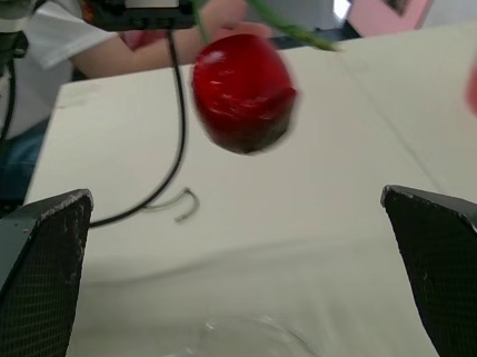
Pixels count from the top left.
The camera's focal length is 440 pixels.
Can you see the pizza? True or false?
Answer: False.
The cherry at (245, 93) — how wide is it in reality?
Answer: 0.022 meters.
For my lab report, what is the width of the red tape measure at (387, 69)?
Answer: Red tape measure not found.
